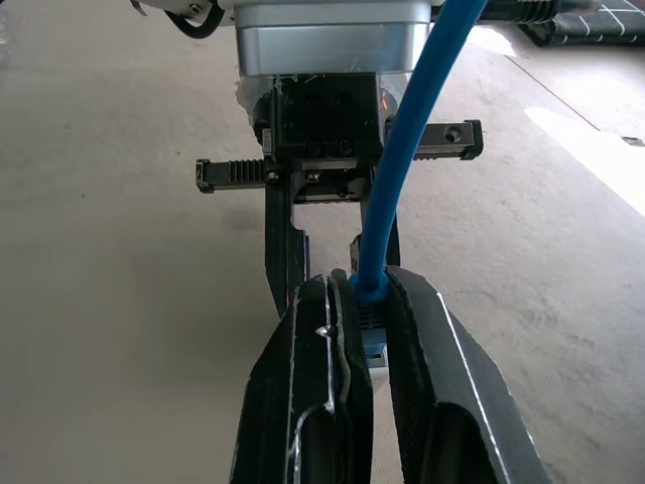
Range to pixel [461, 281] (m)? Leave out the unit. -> 0.161
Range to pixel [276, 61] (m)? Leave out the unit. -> 0.094
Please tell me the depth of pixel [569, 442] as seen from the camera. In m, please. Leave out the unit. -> 0.123
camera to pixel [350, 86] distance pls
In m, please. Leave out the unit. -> 0.124
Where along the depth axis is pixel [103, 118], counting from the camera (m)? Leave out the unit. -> 0.218
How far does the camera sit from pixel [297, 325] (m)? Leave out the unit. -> 0.070
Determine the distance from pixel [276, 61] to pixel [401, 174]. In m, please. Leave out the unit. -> 0.046
